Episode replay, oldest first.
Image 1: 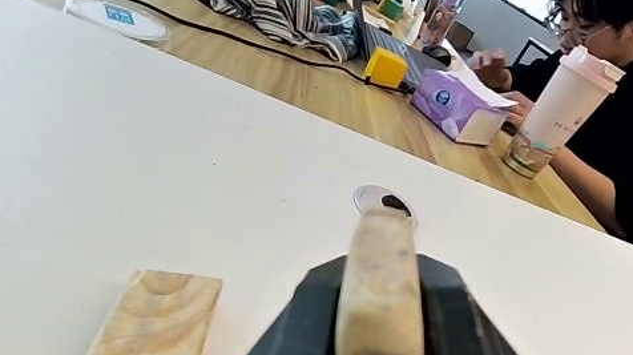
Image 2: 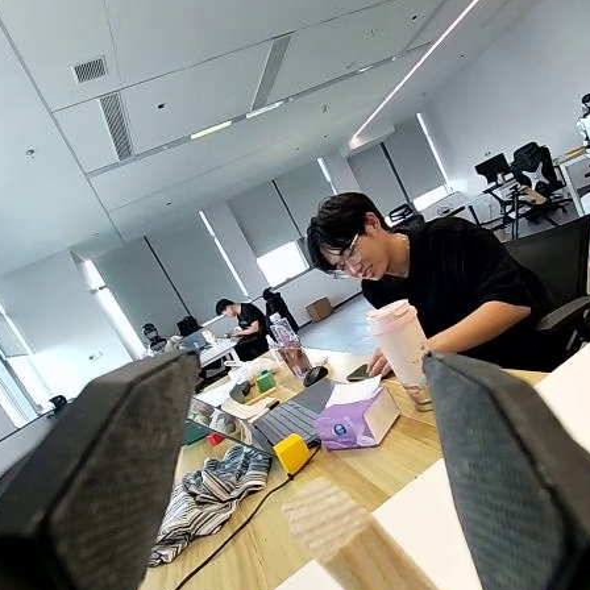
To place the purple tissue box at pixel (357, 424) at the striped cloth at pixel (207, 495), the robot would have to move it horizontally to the left in the image.
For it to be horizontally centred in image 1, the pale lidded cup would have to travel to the left.
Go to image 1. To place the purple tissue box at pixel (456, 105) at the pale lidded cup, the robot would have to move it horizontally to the right in the image.
